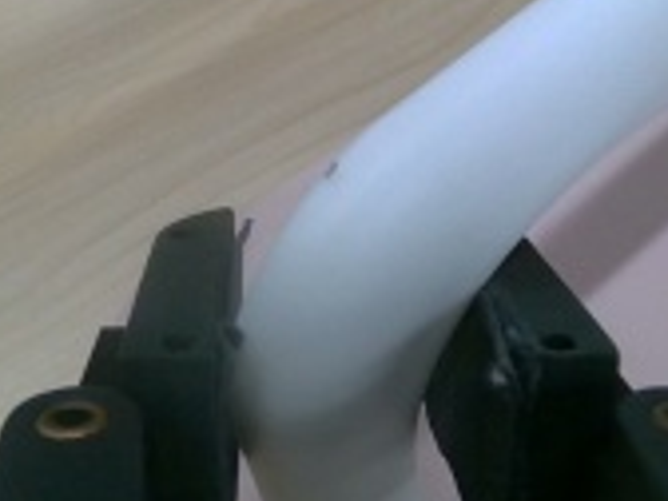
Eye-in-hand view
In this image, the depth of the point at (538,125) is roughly 3.5 in.
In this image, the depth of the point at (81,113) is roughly 13.7 in.
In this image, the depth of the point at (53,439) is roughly 2.6 in.
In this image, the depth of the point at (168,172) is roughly 13.7 in.
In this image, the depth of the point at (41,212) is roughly 13.0 in.
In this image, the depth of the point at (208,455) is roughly 3.0 in.
